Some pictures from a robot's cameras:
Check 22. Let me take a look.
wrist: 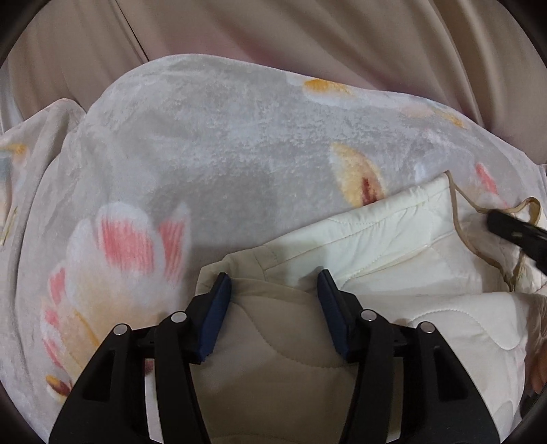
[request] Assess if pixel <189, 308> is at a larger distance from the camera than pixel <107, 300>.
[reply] no
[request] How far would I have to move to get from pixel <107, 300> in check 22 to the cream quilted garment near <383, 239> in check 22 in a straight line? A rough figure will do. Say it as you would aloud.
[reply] one hundred eighty-five millimetres
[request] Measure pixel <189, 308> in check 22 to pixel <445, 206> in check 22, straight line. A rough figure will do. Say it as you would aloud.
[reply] one hundred eighty millimetres
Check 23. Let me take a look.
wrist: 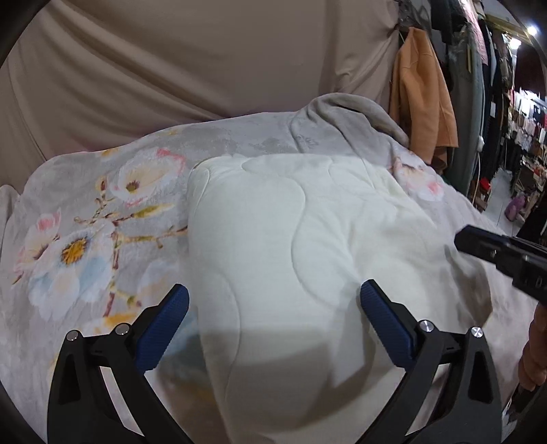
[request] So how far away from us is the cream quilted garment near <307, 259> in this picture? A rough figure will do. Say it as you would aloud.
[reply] one hundred twenty-seven millimetres
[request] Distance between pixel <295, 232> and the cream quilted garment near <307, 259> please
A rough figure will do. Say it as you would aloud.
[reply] twenty-one millimetres
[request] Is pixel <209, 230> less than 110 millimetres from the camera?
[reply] no
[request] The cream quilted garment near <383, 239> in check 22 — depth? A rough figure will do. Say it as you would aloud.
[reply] one hundred sixteen millimetres
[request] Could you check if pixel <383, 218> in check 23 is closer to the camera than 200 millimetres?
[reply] yes
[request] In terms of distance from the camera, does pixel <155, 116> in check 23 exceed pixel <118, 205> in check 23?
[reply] yes
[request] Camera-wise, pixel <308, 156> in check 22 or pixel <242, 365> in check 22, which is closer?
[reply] pixel <242, 365> in check 22
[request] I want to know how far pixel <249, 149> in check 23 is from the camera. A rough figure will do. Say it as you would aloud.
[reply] four hundred twenty-nine millimetres
